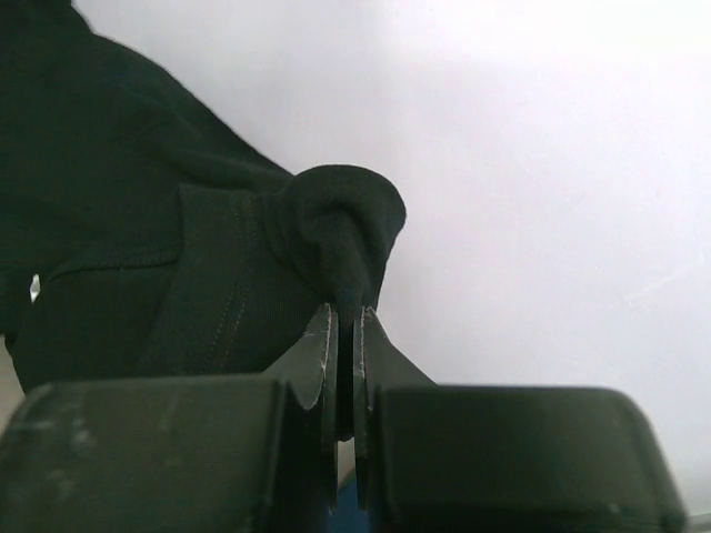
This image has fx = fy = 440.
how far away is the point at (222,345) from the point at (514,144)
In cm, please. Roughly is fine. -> Best guess: 31 cm.
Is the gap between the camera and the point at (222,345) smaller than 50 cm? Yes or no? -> Yes.
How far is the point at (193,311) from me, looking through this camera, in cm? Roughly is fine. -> Close to 19 cm.
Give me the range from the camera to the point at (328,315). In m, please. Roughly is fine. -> Approximately 0.14 m.
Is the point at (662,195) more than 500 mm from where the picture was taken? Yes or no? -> No.
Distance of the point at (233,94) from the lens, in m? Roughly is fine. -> About 0.51 m from the camera.
